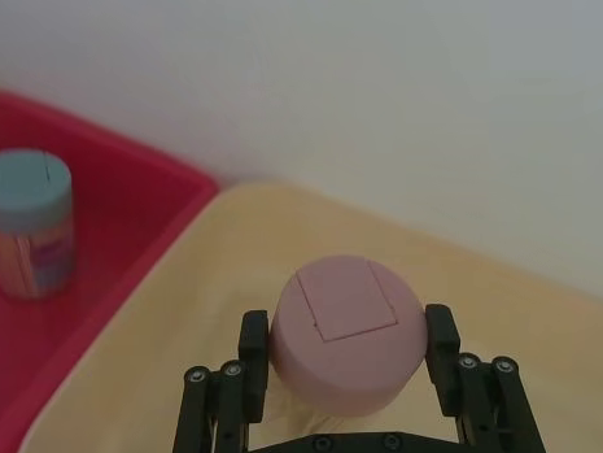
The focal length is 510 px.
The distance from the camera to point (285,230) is 34.8 cm.
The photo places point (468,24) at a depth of 24.6 cm.
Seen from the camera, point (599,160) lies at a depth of 26.5 cm.
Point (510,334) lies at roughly 34.5 cm from the camera.
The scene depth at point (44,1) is 32.1 cm.
